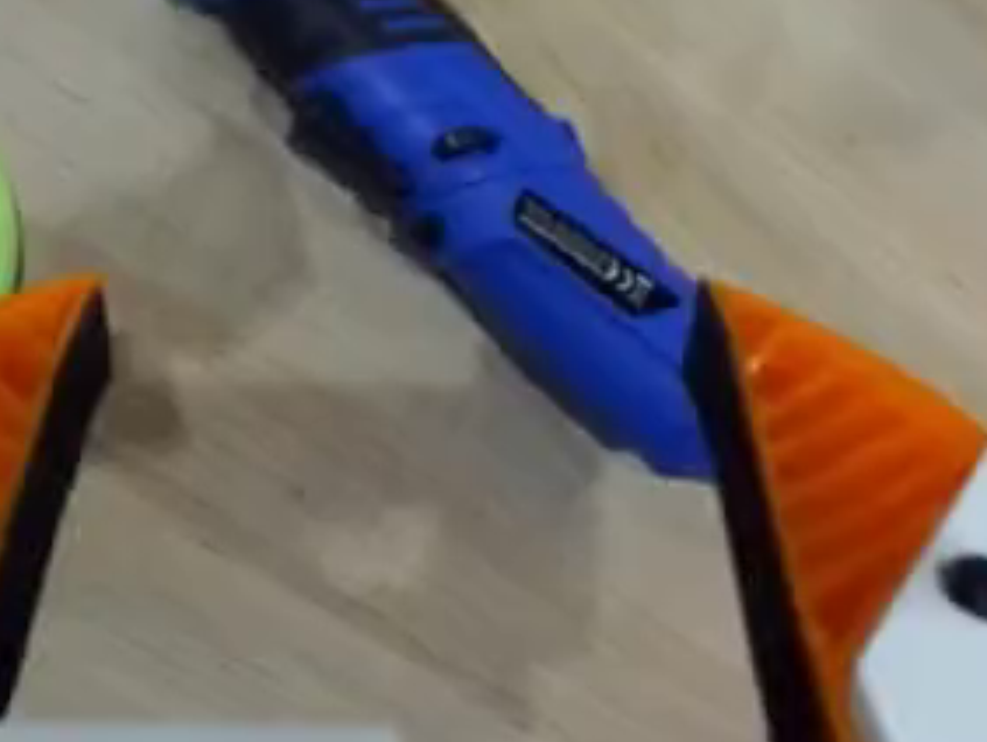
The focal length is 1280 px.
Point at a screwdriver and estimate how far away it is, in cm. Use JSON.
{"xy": [446, 180], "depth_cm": 30.8}
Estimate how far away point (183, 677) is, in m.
0.320
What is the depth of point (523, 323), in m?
0.318
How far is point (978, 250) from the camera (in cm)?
41.3
